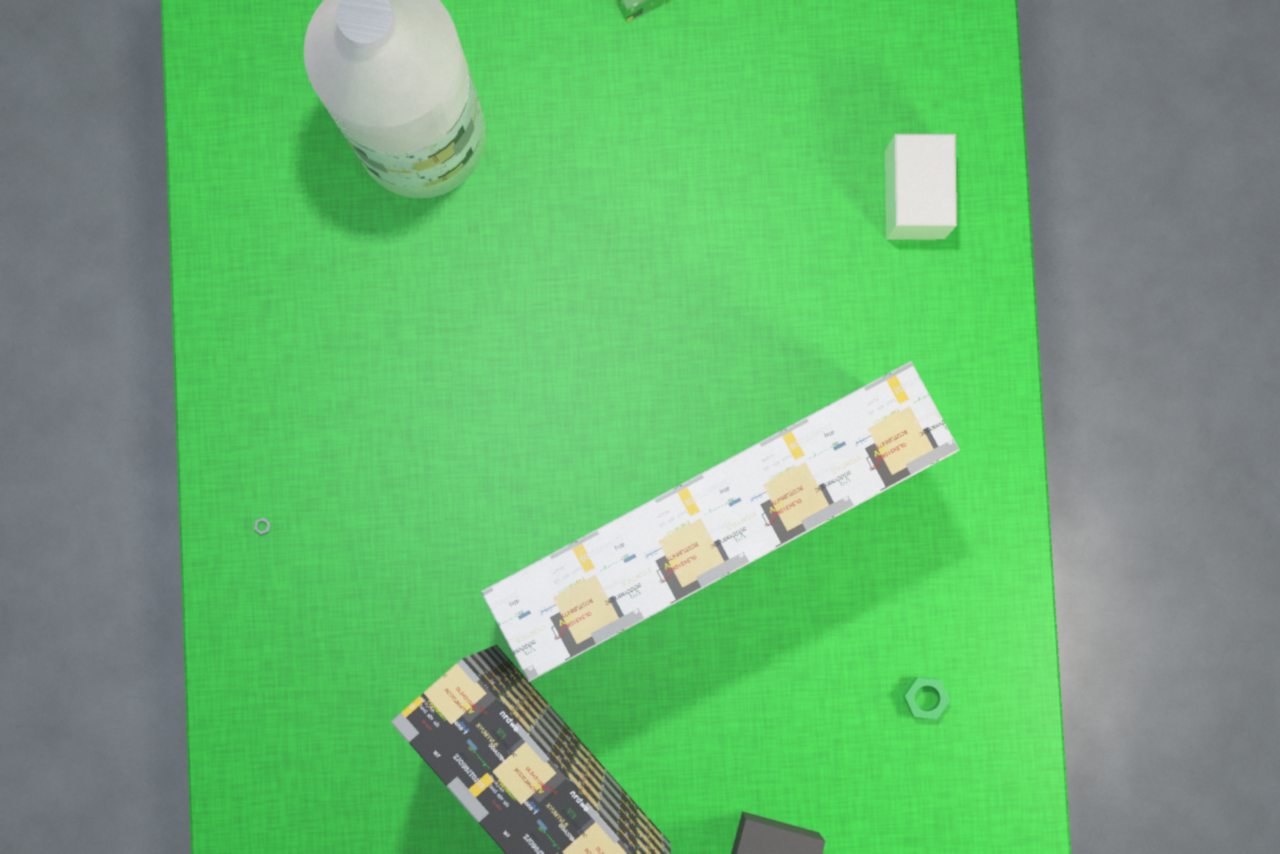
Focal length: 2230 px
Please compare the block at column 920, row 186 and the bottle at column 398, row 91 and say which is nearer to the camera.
the bottle
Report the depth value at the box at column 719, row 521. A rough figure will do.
1.3 m
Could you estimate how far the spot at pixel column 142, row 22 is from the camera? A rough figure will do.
2.4 m
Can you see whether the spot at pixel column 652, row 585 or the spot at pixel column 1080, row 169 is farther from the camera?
the spot at pixel column 1080, row 169
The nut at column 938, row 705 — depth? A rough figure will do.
1.5 m
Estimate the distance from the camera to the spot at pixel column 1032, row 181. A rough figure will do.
2.4 m
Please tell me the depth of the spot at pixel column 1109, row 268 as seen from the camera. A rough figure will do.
2.4 m
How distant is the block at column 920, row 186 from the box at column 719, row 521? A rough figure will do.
0.3 m
